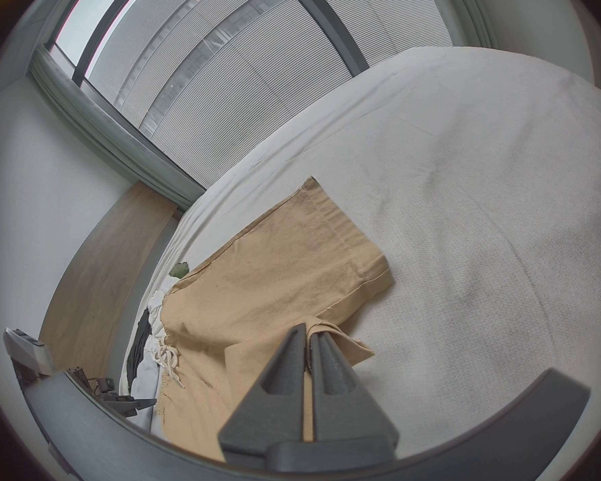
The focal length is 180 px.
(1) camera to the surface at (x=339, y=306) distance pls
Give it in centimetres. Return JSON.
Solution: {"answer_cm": 12.6}
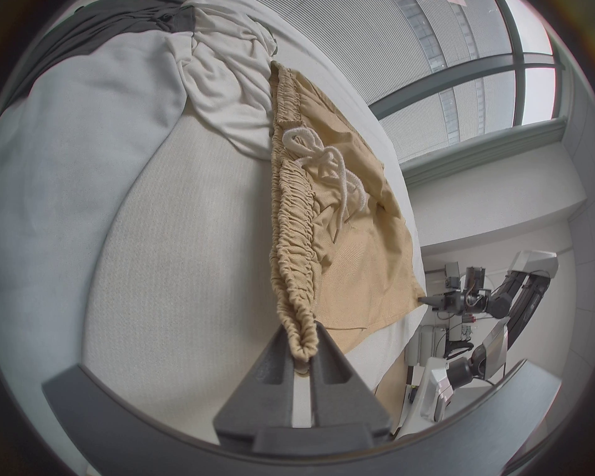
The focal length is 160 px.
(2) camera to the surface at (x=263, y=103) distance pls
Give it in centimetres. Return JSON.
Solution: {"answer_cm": 13.8}
